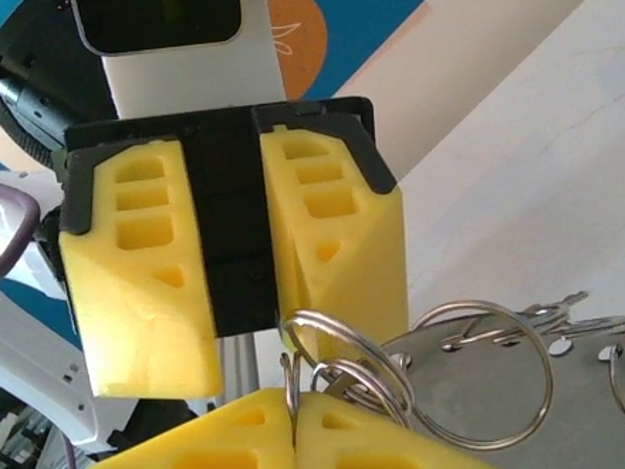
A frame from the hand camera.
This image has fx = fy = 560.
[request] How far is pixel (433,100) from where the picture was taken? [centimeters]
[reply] 76.3 centimeters
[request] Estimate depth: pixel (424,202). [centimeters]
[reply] 65.8 centimeters
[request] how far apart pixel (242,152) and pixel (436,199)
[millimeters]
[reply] 510 millimeters
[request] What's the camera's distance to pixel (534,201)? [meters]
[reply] 0.511 meters
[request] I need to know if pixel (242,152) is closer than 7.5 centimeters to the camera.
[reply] no
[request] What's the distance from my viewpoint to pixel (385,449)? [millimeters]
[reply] 72 millimeters
